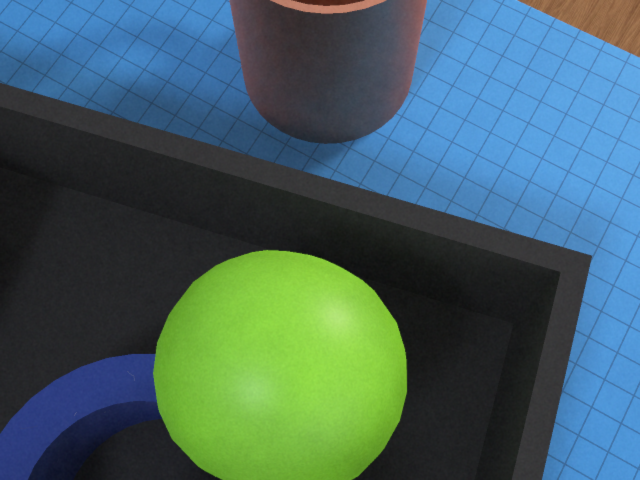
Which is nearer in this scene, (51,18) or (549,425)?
(549,425)

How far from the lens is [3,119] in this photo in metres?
0.30

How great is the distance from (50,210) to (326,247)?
124 mm

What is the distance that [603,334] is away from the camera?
0.34 meters

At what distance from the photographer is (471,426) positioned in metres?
0.33

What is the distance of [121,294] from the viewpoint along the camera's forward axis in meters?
0.34

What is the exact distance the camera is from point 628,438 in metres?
0.33

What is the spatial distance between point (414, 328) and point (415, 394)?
2.7 centimetres

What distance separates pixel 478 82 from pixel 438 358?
0.13 meters

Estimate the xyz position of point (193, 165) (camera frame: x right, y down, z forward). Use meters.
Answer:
(-0.044, -0.026, 0.286)

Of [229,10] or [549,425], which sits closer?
[549,425]

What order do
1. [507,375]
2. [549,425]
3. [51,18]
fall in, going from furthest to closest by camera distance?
[51,18]
[507,375]
[549,425]

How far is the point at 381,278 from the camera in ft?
1.11

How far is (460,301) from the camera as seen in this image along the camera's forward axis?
1.093 feet

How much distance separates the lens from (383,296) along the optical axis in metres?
0.34

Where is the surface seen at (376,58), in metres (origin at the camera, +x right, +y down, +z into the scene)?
(0.021, -0.068, 0.310)

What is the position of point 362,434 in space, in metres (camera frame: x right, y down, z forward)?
(0.011, 0.052, 0.221)

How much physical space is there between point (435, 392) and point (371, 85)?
0.12 m

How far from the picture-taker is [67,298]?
1.125 ft

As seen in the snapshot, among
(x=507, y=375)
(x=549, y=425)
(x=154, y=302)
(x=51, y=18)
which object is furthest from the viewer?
(x=51, y=18)

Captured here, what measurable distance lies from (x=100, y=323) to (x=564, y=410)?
190 millimetres

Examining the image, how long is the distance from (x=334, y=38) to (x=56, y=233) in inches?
5.87

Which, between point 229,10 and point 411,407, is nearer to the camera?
point 411,407
